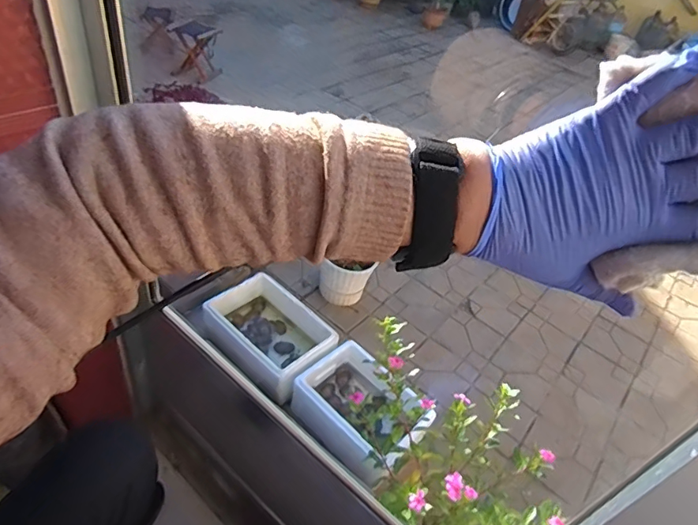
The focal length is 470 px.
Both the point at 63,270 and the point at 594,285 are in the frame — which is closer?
the point at 63,270

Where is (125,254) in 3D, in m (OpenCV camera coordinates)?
(-0.109, -0.004, 0.231)

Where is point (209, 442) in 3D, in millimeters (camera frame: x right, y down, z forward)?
(-316, 407, 1075)

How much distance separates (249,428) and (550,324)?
142.4cm

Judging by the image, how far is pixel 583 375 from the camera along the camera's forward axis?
1832 millimetres

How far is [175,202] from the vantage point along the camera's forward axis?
227mm

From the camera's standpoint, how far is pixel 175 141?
227 millimetres

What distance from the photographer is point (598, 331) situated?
6.536 ft

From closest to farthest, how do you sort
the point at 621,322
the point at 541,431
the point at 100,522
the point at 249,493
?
1. the point at 100,522
2. the point at 249,493
3. the point at 541,431
4. the point at 621,322

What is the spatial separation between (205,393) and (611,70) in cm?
107.8

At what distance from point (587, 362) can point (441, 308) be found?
0.60 metres

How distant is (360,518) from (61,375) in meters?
0.87

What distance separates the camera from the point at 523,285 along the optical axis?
2.14m

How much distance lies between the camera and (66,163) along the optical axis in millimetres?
216

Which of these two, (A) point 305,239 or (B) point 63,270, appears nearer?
(B) point 63,270

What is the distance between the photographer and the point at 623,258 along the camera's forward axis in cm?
26.0

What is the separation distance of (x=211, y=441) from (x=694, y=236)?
3.437 feet

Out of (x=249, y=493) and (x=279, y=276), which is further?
(x=279, y=276)

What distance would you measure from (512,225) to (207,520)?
1.00m

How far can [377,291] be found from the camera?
2000mm

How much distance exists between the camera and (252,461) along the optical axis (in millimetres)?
1034

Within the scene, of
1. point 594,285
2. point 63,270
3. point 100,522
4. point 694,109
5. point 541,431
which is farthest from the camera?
point 541,431

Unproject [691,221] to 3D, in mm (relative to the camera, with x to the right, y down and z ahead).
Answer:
(180, -21, 249)
